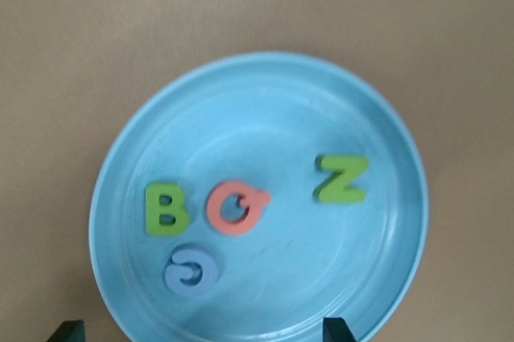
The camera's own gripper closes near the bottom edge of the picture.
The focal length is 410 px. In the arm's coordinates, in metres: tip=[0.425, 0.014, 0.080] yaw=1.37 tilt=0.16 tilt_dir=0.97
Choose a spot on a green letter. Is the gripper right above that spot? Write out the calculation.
Green letter: pixel (167, 217)
Spot straight below the gripper: (191, 257)
Error right in the picture: about -0.013 m
Error up in the picture: about 0.025 m
Picture right, in the arm's axes = (cos(yaw), sin(yaw)) = (cos(1.37), sin(1.37)) = (0.199, 0.980)
Picture up, in the arm's axes = (-sin(yaw), cos(yaw)) = (-0.980, 0.199)
Move = error right * picture right + error up * picture up = -0.013 * (0.199, 0.980) + 0.025 * (-0.980, 0.199) = (-0.027, -0.008) m
New position = tip + move = (0.425, 0.014) + (-0.027, -0.008) = (0.398, 0.006) m
Distance to move = sqrt((-0.027)^2 + (-0.008)^2) = 0.028 m
Lined up (within 0.02 m)? 0.028 >= 0.02, so no
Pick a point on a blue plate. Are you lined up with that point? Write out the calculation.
Blue plate: pixel (252, 118)
Spot straight below the gripper: (191, 257)
Error right in the picture: about 0.038 m
Error up in the picture: about 0.081 m
Picture right, in the arm's axes = (cos(yaw), sin(yaw)) = (cos(1.37), sin(1.37)) = (0.199, 0.980)
Picture up, in the arm's axes = (-sin(yaw), cos(yaw)) = (-0.980, 0.199)
Move = error right * picture right + error up * picture up = 0.038 * (0.199, 0.980) + 0.081 * (-0.980, 0.199) = (-0.072, 0.053) m
New position = tip + move = (0.425, 0.014) + (-0.072, 0.053) = (0.353, 0.067) m
Distance to move = sqrt((-0.072)^2 + 0.053^2) = 0.089 m
Lined up (within 0.02 m)? 0.089 >= 0.02, so no
